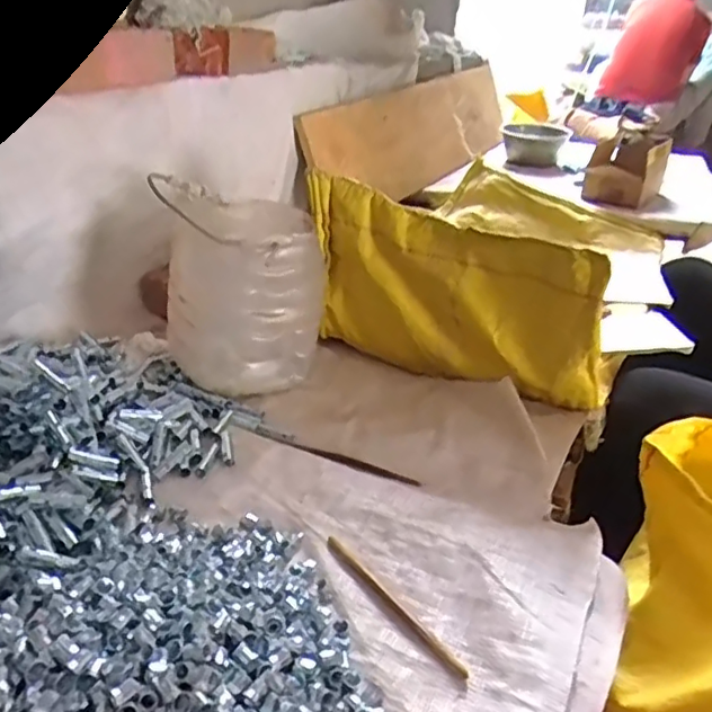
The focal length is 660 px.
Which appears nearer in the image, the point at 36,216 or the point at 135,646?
the point at 135,646

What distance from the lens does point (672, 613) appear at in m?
0.538

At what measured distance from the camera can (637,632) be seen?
1.816ft

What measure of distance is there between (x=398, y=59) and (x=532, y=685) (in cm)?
101.7

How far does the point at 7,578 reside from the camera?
436mm

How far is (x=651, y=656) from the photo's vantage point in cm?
53.2

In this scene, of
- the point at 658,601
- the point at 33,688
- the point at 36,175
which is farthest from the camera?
the point at 36,175

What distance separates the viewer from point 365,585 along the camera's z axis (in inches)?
18.56

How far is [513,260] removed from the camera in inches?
24.43

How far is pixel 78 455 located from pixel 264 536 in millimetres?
160

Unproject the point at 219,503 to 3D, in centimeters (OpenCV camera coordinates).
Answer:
(-11.2, 12.0, 54.1)

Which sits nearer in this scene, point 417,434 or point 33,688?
point 33,688

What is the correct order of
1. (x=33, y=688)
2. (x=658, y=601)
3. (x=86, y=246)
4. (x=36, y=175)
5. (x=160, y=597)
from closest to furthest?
(x=33, y=688)
(x=160, y=597)
(x=658, y=601)
(x=36, y=175)
(x=86, y=246)

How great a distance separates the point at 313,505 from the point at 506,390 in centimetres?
24.2

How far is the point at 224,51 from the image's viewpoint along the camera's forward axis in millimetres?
756

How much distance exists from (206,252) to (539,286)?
1.009 ft

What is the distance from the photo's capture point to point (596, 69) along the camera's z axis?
197.4 cm

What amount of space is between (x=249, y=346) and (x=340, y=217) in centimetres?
16.2

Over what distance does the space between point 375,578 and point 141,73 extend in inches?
21.45

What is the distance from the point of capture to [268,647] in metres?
0.392

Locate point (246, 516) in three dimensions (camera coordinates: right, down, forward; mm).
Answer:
(-87, 127, 522)

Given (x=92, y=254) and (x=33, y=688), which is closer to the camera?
(x=33, y=688)

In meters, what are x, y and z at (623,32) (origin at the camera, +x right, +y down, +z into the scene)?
(0.723, -0.875, 1.785)
